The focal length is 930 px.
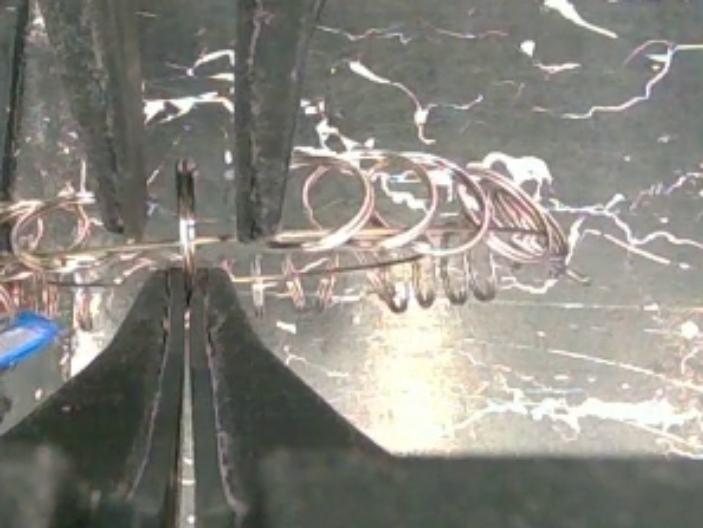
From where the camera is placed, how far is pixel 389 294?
0.40m

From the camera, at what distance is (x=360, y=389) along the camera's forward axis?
1.303ft

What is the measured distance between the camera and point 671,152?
0.42 metres

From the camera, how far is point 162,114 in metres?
0.40

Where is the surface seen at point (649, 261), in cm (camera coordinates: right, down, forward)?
(12.3, -0.2, 41.6)

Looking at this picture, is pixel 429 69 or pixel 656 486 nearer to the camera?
pixel 656 486

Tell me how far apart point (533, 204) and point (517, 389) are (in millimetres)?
77

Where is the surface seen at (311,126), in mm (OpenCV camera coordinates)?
(-18, -61, 408)

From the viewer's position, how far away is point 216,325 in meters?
0.12

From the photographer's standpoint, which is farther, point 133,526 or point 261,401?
point 261,401

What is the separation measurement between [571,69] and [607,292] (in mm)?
98

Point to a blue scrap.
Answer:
(5, 344)

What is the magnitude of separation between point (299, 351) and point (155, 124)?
0.12 meters

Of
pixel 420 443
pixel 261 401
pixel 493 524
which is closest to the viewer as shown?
pixel 493 524

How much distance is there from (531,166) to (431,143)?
4.3cm

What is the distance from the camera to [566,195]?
0.42m

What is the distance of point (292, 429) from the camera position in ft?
0.28

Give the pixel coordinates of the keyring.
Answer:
[389,211]

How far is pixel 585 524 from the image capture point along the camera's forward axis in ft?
0.11
